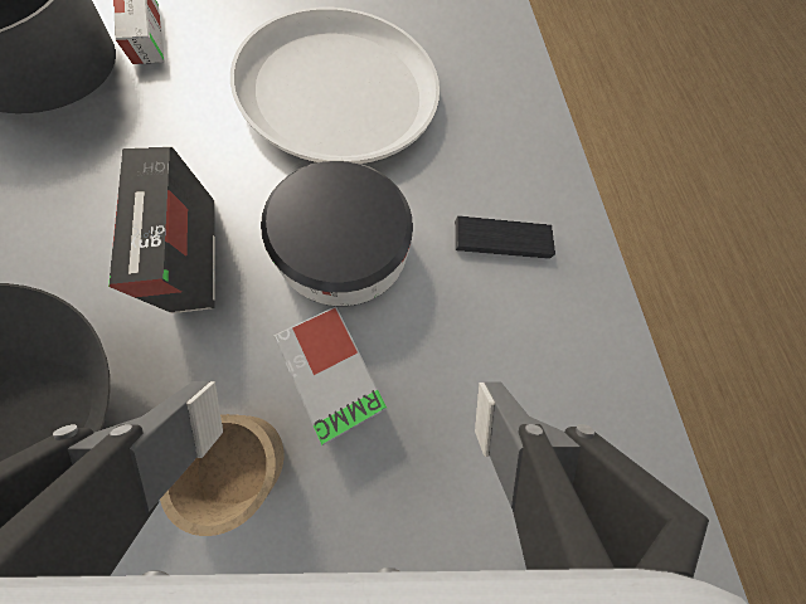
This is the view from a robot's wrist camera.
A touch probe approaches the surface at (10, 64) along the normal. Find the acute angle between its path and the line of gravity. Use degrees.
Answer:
83 degrees
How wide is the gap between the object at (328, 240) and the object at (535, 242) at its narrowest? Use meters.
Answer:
0.034m
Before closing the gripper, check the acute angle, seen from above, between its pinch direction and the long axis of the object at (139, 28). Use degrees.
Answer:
74 degrees
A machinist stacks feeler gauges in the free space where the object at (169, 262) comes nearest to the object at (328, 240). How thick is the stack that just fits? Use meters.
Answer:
0.037m
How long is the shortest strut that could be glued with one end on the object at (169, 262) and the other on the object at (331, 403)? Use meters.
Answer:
0.046m
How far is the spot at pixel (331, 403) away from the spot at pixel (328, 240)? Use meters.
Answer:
0.085m
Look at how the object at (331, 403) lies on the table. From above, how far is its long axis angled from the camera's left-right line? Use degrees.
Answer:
61 degrees
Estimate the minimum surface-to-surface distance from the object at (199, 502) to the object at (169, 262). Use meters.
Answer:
0.062m
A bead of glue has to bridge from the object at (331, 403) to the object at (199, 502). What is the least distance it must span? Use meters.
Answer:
0.019m
